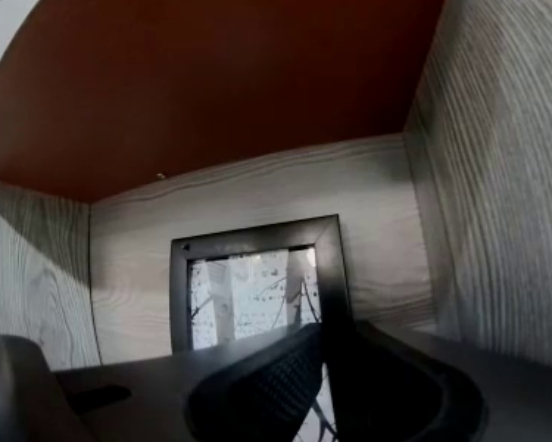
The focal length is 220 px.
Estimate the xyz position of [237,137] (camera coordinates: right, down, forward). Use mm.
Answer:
(-23, -47, 127)

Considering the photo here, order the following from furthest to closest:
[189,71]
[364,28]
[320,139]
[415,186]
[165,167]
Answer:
[165,167]
[320,139]
[415,186]
[189,71]
[364,28]

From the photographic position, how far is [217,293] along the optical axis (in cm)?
14.4

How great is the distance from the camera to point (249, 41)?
6.6cm

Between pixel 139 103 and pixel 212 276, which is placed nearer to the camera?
pixel 139 103

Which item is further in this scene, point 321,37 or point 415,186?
point 415,186

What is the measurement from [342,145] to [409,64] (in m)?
0.063

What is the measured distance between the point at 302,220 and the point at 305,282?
0.117 feet

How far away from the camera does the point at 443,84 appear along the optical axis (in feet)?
0.182

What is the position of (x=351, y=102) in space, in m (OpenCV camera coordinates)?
(0.034, -0.058, 0.095)

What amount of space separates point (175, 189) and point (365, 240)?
13.8 centimetres

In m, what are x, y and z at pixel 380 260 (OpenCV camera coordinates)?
(0.055, 0.022, 0.109)

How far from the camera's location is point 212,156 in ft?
0.481

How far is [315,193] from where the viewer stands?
0.128 m

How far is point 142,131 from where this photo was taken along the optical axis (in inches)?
4.54

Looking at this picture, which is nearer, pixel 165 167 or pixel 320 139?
pixel 320 139

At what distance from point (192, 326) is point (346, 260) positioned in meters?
0.113

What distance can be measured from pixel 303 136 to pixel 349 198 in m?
0.045

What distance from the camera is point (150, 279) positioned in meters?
0.163

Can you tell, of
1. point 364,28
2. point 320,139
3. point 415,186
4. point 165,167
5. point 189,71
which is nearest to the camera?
point 364,28

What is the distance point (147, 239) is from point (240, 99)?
0.425ft

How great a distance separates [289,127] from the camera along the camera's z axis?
11.8 centimetres

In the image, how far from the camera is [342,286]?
0.376ft
